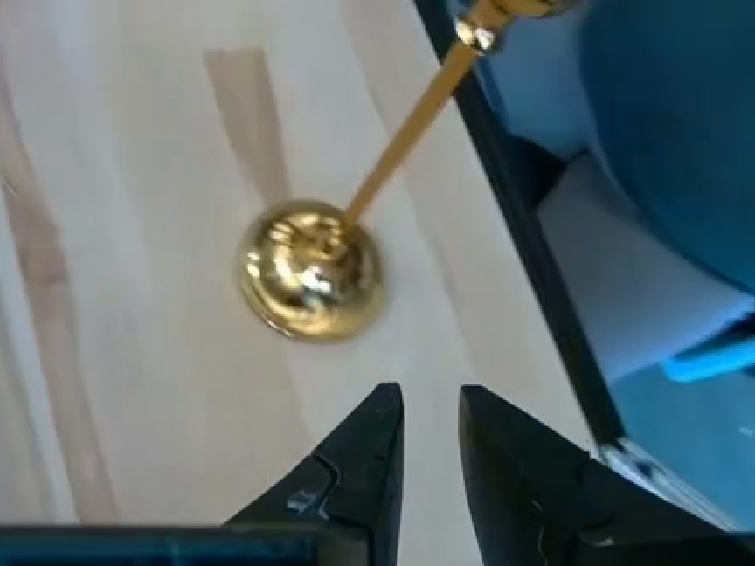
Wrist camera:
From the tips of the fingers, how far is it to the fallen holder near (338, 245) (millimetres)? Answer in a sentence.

The gap from the gripper tips to the fallen holder near (338, 245) is around 159 millimetres.

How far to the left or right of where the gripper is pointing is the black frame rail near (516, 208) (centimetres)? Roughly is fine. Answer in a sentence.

The TCP must translate sideways to align with the black frame rail near (516, 208), by 7 centimetres to the right.

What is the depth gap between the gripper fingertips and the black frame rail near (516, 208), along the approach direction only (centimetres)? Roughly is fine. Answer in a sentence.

To be level with the black frame rail near (516, 208), the gripper must still advance 23 centimetres.

